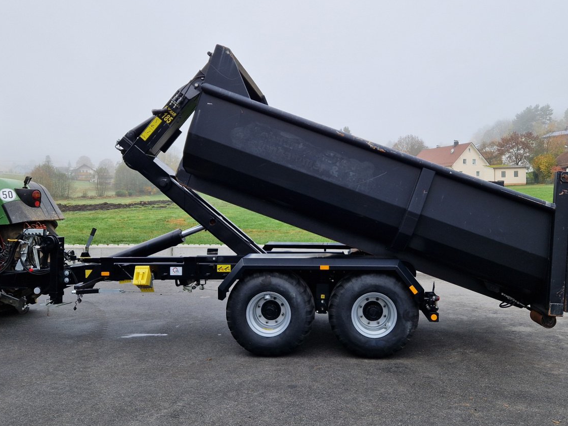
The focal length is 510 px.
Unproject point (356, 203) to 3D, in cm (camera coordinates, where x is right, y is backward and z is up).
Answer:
(77, -530, 10)

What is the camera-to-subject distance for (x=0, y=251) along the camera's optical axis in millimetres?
6847

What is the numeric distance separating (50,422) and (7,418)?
38cm

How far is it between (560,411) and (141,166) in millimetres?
4977

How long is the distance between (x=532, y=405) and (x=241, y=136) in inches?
145

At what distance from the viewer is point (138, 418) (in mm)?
4004

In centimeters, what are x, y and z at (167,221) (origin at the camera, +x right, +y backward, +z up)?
(-312, -1393, -24)

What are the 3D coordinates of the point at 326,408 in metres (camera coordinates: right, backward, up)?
(0.35, -4.10, -1.58)

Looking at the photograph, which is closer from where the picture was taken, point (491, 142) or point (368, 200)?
point (368, 200)

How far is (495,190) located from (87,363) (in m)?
4.56

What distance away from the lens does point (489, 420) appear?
3.82 metres

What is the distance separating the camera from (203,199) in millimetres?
6298

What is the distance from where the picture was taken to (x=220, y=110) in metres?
5.38

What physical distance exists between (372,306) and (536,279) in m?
1.73

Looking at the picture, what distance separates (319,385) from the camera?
4.60m

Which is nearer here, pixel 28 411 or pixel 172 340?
pixel 28 411

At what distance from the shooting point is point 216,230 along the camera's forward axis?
6.24 meters

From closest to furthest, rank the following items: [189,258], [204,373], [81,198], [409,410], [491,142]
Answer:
1. [409,410]
2. [204,373]
3. [189,258]
4. [81,198]
5. [491,142]

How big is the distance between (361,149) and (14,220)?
471 cm

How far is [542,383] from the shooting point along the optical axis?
456 cm

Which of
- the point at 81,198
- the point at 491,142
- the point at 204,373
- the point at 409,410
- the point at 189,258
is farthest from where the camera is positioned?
the point at 491,142

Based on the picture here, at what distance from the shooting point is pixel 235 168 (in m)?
5.42

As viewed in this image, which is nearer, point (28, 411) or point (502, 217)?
point (28, 411)
